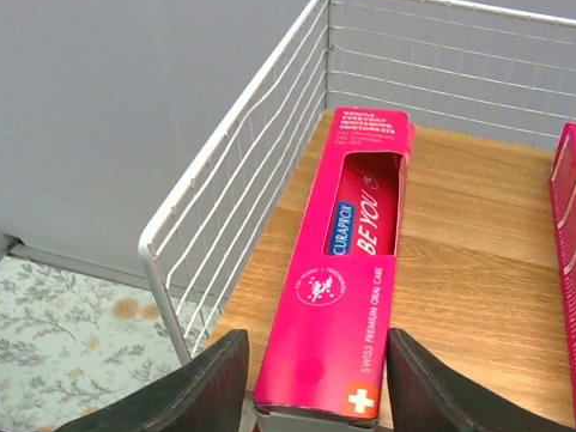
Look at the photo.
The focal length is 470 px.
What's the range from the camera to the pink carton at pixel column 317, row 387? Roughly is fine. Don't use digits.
thirteen centimetres
